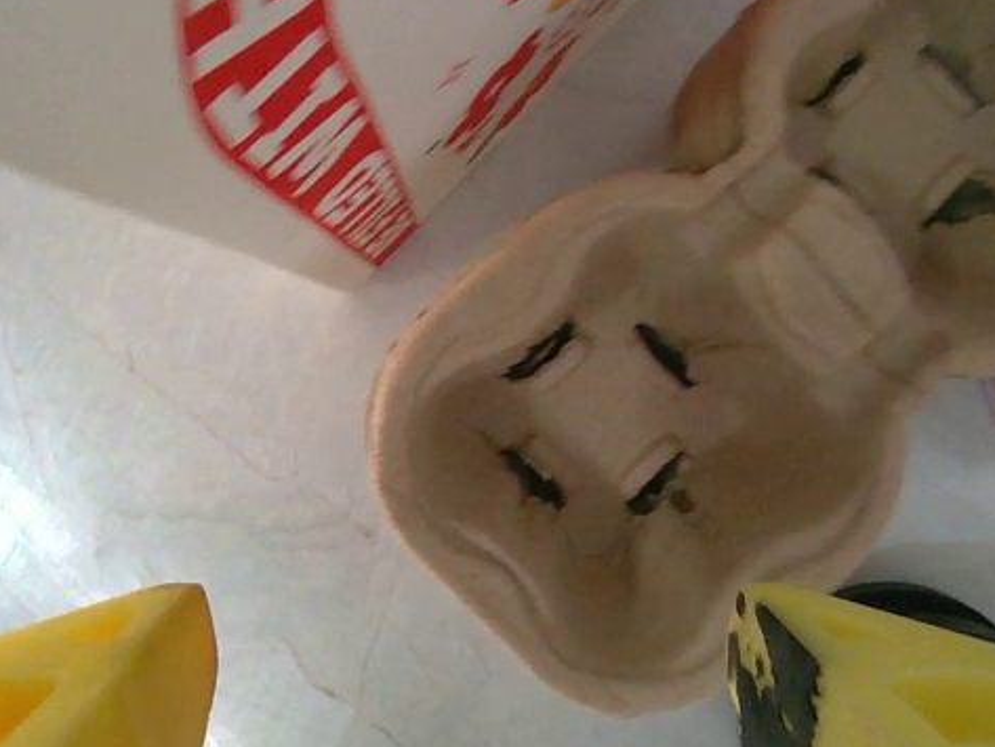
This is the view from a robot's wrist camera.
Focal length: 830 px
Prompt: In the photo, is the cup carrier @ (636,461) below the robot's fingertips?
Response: no

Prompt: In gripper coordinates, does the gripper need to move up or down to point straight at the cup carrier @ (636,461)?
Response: down

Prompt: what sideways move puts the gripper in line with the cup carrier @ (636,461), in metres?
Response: right: 0.045

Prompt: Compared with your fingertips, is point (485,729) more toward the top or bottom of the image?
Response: bottom

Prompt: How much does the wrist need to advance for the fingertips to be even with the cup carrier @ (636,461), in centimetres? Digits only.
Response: 11.2

